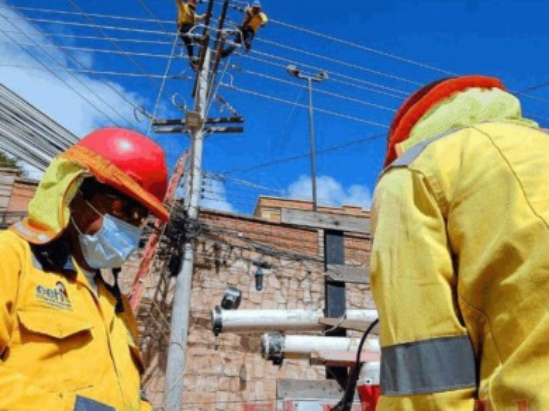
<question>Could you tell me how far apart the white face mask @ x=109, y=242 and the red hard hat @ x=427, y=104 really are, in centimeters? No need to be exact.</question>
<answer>approx 72 centimeters</answer>
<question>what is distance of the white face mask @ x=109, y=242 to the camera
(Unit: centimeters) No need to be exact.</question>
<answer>Looks like 133 centimeters.</answer>
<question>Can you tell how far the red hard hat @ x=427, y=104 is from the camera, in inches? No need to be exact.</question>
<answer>About 37 inches.</answer>
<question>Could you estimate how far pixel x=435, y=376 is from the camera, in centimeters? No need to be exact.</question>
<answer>I'd estimate 73 centimeters.</answer>
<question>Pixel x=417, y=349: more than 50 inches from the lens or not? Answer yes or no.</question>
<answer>no</answer>
